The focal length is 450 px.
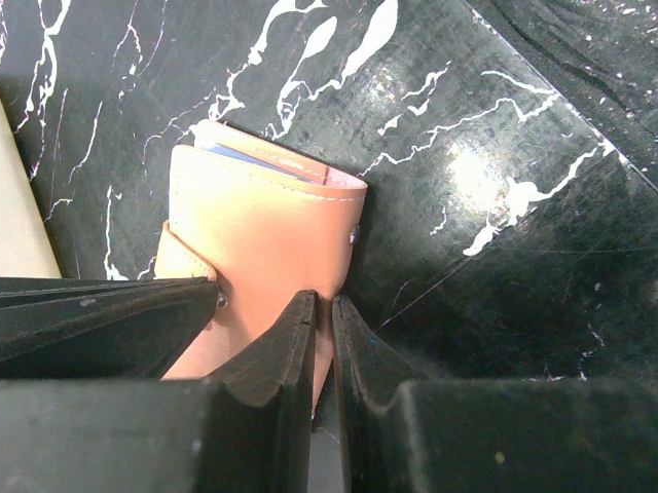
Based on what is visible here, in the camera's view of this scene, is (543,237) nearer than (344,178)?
Yes

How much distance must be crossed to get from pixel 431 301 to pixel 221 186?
0.078 meters

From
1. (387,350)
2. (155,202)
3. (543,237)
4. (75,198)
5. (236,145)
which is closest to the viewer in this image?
(387,350)

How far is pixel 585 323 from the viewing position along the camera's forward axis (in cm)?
11.4

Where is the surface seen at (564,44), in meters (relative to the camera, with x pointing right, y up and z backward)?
(0.059, 0.050, -0.110)

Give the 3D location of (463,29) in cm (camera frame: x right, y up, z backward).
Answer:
(3.6, 5.8, -11.8)

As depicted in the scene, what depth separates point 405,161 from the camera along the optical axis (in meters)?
0.132

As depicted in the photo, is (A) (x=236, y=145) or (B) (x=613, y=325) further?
(A) (x=236, y=145)

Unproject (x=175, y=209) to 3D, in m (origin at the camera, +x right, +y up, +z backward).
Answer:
(-0.058, 0.014, -0.167)

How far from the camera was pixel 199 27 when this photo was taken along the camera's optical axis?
0.167 m

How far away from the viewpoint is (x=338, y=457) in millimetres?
167

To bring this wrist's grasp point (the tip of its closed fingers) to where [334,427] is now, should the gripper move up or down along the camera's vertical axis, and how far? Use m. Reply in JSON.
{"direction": "down", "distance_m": 0.049}

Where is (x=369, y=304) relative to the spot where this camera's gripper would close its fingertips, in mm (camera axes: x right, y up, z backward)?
(15, 0, 2)

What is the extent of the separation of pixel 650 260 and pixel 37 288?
16.0 cm

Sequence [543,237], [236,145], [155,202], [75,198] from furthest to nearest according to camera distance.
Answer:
[75,198]
[155,202]
[236,145]
[543,237]

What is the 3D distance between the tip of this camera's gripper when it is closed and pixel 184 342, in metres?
0.049

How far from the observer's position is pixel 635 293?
10.7 centimetres

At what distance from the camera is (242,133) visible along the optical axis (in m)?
0.160

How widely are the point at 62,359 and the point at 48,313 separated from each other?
12mm

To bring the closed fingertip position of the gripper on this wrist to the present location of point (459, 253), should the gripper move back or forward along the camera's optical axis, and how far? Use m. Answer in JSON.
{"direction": "back", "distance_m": 0.021}

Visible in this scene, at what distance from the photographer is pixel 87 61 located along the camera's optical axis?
0.207 meters

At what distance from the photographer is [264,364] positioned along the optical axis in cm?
8.5

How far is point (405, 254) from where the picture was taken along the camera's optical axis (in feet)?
0.452

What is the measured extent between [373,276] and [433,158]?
4.2cm

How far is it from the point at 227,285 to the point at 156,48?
0.335 ft

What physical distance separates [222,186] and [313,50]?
0.174 ft

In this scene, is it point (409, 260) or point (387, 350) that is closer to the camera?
point (387, 350)
